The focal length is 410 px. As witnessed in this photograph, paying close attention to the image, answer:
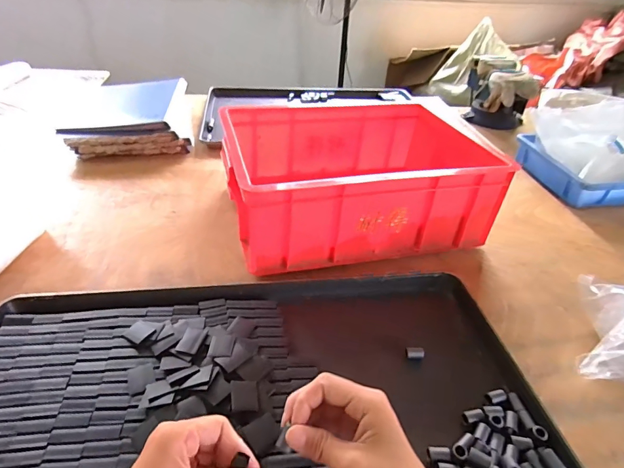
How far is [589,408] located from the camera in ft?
1.51

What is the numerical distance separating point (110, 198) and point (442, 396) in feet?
2.06

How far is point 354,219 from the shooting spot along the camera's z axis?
0.57 meters

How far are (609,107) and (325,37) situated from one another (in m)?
1.75

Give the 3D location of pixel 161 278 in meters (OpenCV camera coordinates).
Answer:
(-0.216, 0.064, 0.581)

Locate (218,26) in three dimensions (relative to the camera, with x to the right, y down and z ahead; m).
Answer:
(-0.586, -1.297, 2.545)

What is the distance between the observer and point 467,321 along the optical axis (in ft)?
1.74

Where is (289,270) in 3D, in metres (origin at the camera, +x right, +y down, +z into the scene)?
(-0.033, 0.052, 0.586)

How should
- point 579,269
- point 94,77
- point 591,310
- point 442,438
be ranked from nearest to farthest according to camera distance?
1. point 442,438
2. point 591,310
3. point 579,269
4. point 94,77

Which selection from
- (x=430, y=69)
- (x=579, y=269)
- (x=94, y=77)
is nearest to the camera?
(x=579, y=269)

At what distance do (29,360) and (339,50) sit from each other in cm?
229.5

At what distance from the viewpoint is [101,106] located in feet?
4.57

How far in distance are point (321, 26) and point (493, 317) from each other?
2.22m

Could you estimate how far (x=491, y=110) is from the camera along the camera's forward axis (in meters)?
1.12

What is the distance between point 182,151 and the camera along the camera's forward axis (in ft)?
2.87

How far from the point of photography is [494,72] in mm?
1110

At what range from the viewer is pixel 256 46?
259.3 centimetres

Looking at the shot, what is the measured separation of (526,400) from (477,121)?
0.92 metres

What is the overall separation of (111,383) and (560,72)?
254.3 centimetres

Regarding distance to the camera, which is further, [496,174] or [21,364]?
[496,174]

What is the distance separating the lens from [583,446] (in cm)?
42.9

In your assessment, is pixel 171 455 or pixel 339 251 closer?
pixel 171 455

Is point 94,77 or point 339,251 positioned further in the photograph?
point 94,77
